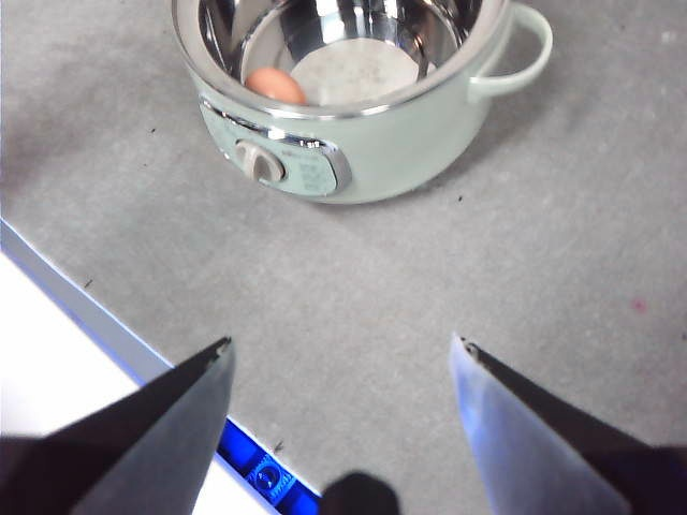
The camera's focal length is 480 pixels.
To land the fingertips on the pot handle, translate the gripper 12 cm right, 10 cm up and 25 cm forward.
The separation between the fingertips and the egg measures 30 cm.
